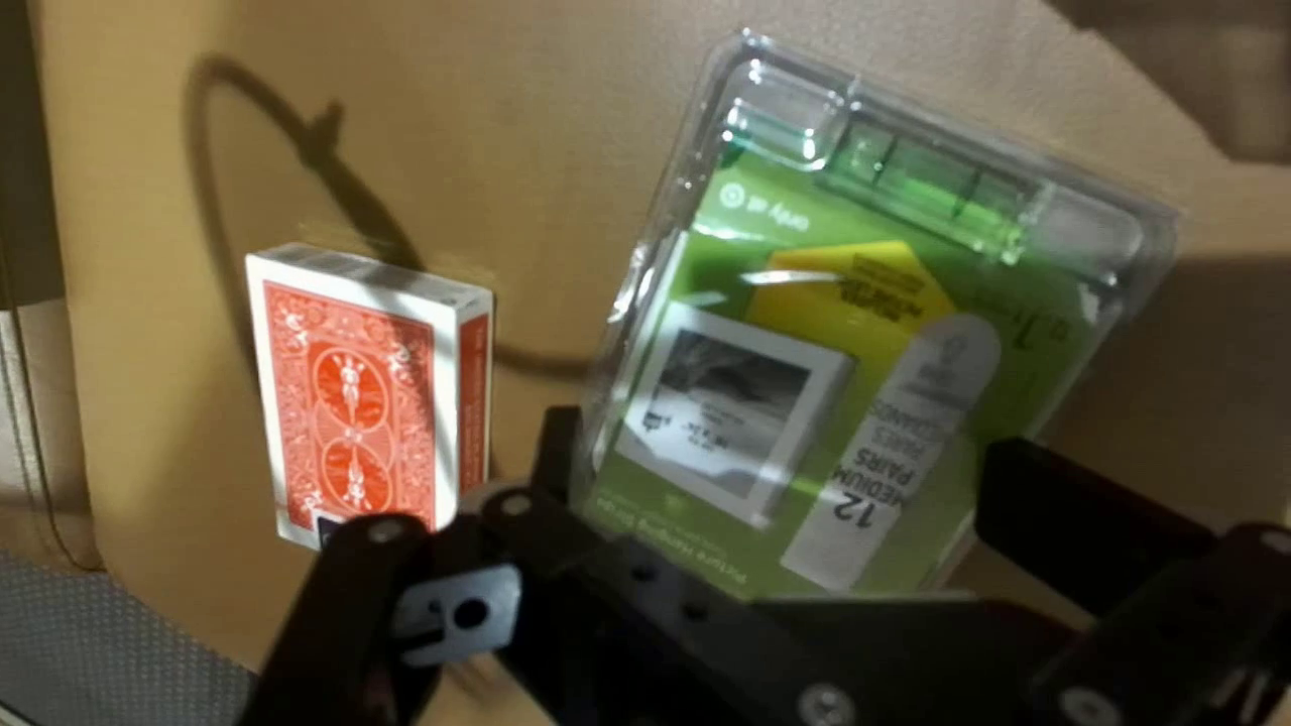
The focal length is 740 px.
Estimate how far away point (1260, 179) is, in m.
0.138
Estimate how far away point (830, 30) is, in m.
0.154
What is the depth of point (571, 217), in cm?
18.9
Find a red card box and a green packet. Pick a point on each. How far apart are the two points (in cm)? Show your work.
Red card box: pixel (374, 331), depth ≈ 19.1 cm
Green packet: pixel (890, 273), depth ≈ 15.0 cm
Offset in the image plane ≈ 12.0 cm
Depth offset = 19.1 - 15.0 = 4.1 cm
Distance = sqrt(offset in the image plane^2 + depth offset^2) = sqrt(12.0^2 + 4.1^2) = 12.7 cm
